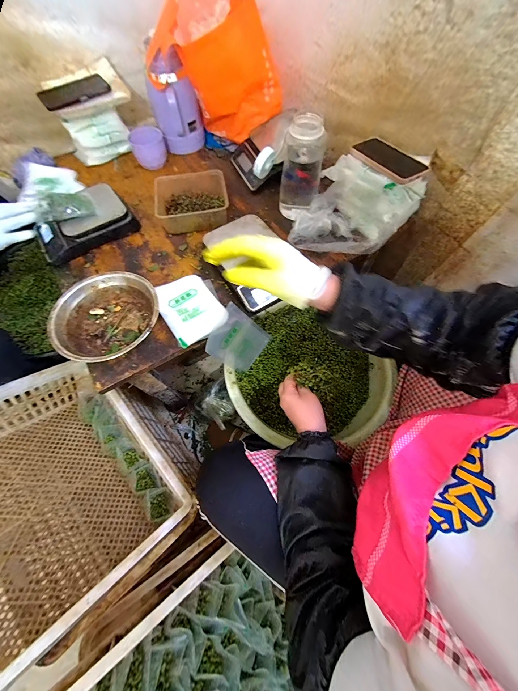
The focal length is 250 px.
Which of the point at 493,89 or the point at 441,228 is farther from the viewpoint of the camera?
the point at 441,228

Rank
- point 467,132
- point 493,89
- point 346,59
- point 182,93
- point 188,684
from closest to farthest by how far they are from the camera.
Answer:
point 188,684
point 493,89
point 467,132
point 346,59
point 182,93

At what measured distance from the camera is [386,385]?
0.567m

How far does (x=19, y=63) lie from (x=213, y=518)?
44.53 inches

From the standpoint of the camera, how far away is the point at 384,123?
0.573 metres

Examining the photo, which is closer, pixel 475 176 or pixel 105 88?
pixel 475 176

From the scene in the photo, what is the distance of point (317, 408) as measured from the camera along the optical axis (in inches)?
16.09

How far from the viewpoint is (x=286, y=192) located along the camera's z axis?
2.062ft

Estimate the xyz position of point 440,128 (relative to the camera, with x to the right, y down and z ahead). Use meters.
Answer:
(0.355, -0.424, 0.491)

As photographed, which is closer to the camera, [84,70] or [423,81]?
[423,81]

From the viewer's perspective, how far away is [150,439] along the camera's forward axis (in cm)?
55.5

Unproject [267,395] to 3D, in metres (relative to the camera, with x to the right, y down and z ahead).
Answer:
(0.019, 0.119, 0.595)

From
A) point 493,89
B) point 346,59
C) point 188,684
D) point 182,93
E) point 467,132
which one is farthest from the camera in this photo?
point 182,93

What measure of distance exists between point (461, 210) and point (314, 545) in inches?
26.79

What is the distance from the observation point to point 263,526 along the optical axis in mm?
543

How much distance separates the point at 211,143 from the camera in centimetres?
77.5

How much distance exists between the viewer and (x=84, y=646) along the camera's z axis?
0.424 meters

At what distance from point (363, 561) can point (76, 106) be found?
1.035 metres

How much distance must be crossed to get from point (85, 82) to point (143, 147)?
188 mm

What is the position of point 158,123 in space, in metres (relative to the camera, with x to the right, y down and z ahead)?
(-0.279, -0.619, 0.703)

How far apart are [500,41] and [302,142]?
1.015 feet

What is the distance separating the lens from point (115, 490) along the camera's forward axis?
0.596 metres

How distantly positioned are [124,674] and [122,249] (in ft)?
2.456
